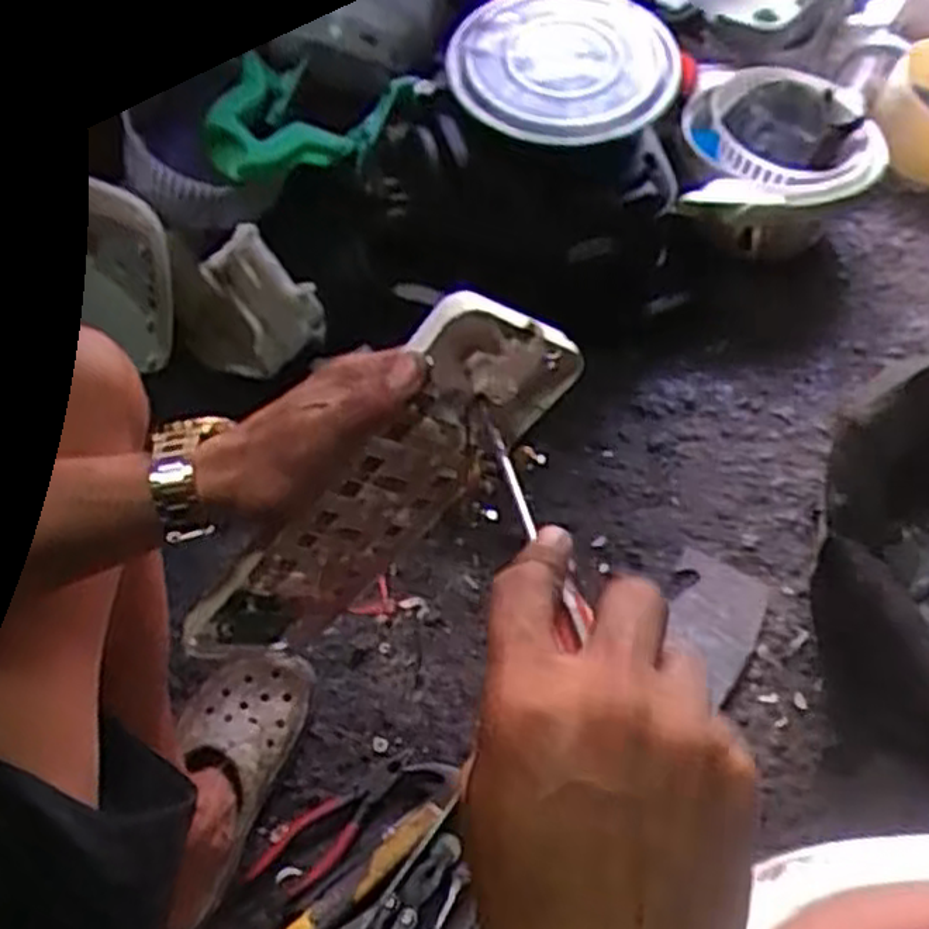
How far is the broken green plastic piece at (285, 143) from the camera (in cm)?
109.1
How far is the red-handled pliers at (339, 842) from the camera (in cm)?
85.7
